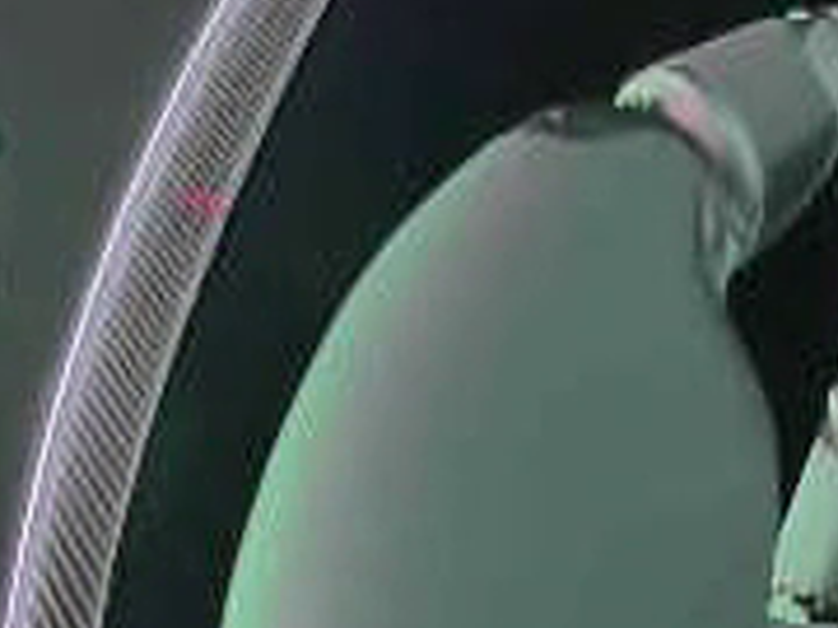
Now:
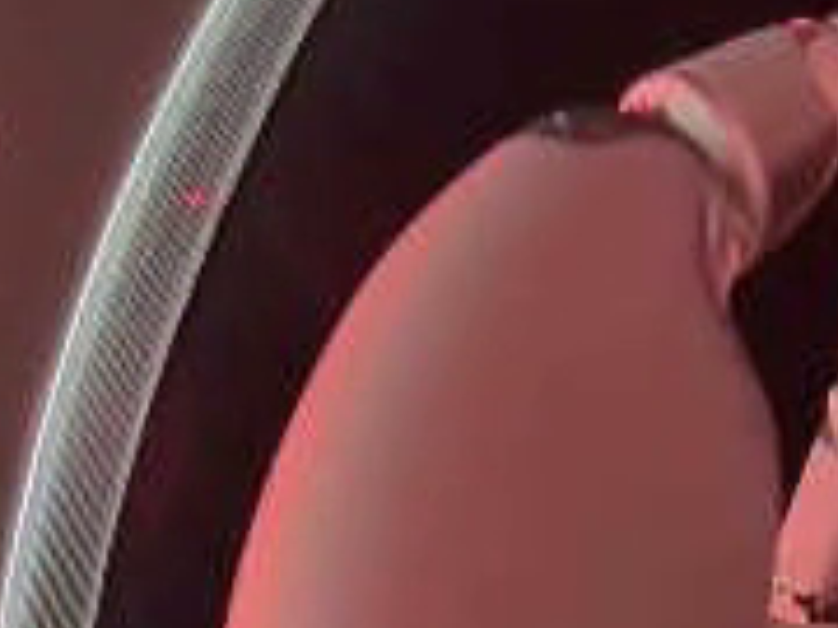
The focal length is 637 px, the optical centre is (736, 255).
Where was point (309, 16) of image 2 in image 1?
[313, 16]
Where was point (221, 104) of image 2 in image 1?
[225, 105]
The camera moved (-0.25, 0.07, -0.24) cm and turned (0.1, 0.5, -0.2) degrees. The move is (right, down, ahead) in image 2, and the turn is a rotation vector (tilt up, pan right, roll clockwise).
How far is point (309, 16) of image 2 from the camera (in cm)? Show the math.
In image 1: (313, 16)
Lens distortion: too large to triangulate
Depth by eye ≈ 112.0 cm
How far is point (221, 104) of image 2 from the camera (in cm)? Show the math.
In image 1: (225, 105)
Lens distortion: too large to triangulate
Depth by eye ≈ 100.4 cm
